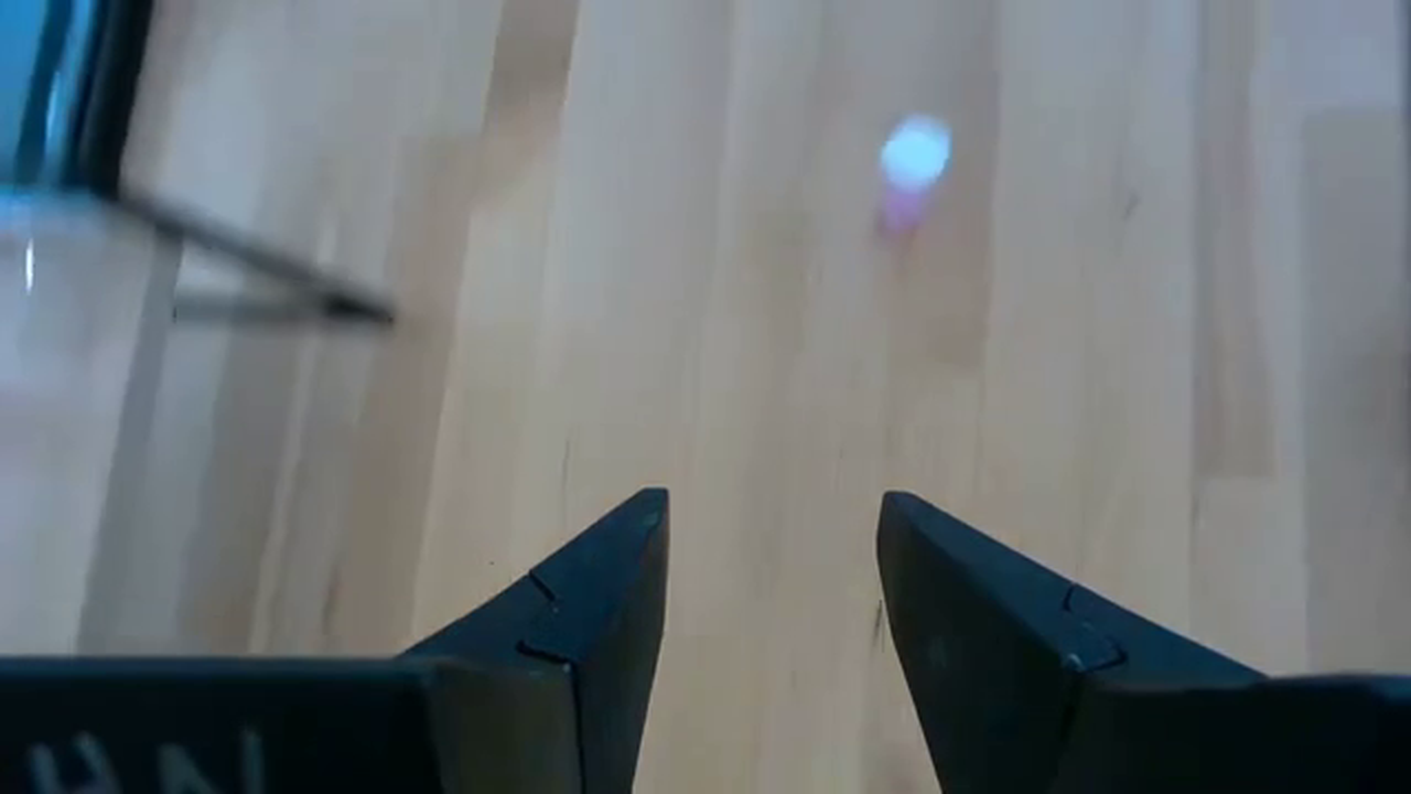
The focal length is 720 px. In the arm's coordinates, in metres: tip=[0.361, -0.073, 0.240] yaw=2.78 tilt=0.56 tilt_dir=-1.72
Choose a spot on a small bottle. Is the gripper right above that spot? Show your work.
Small bottle: at (918, 144)
Spot straight below the gripper: (802, 540)
Offset right in the picture ~ 0.055 m
Offset up in the picture ~ 0.166 m
Picture right, in the arm's axes = (cos(yaw), sin(yaw)) = (cos(2.78), sin(2.78)) = (-0.935, 0.354)
Picture up, in the arm's axes = (-sin(yaw), cos(yaw)) = (-0.354, -0.935)
Move = offset right * picture right + offset up * picture up = 0.055 * (-0.935, 0.354) + 0.166 * (-0.354, -0.935) = (-0.110, -0.136) m
Goal = tip + move = (0.361, -0.073) + (-0.110, -0.136) = (0.251, -0.209) m
Length of the move = sqrt((-0.110)**2 + (-0.136)**2) = 0.175 m
Lined up (within 0.02 m)? 0.175 >= 0.02, so no
